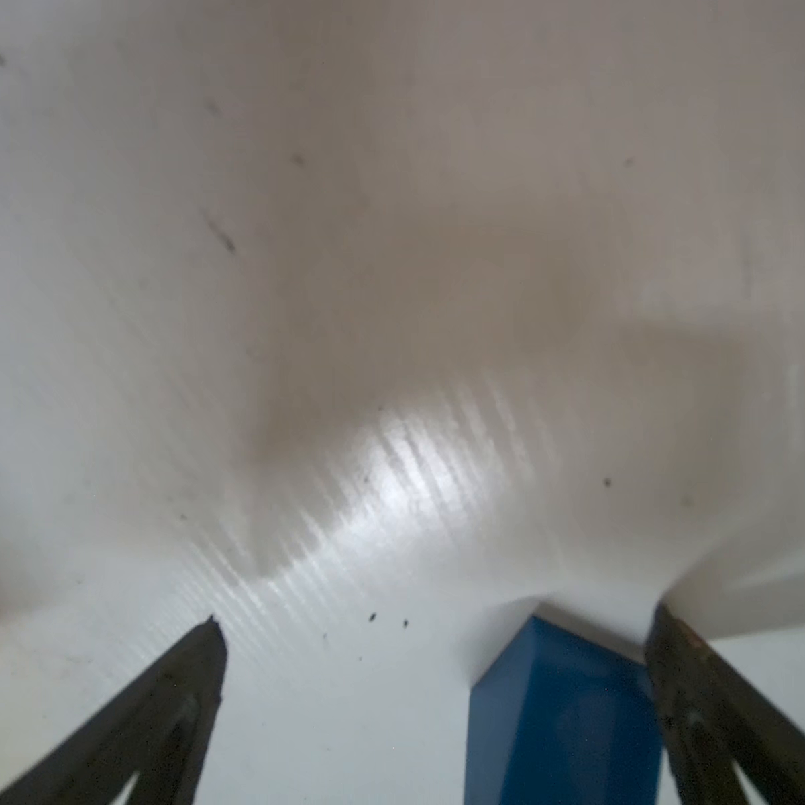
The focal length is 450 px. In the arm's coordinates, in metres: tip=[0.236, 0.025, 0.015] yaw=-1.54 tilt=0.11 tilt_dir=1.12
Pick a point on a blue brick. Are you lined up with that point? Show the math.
Blue brick: pixel (561, 710)
Going straight down, the gripper lands at: (431, 609)
Error right in the image ≈ 0.028 m
Error up in the image ≈ -0.006 m
Image right, in the arm's axes = (cos(yaw), sin(yaw)) = (cos(-1.54), sin(-1.54)) = (0.031, -1.000)
Image up, in the arm's axes = (-sin(yaw), cos(yaw)) = (1.000, 0.031)
Move = error right · image right + error up · image up = 0.028 · (0.031, -1.000) + (-0.006) · (1.000, 0.031) = (-0.005, -0.028) m
Target = tip + move = (0.236, 0.025) + (-0.005, -0.028) = (0.231, -0.003) m
Length of the move = √((-0.005)² + (-0.028)²) = 0.028 m
Lined up (within 0.02 m)? 0.028 ≥ 0.02, so no
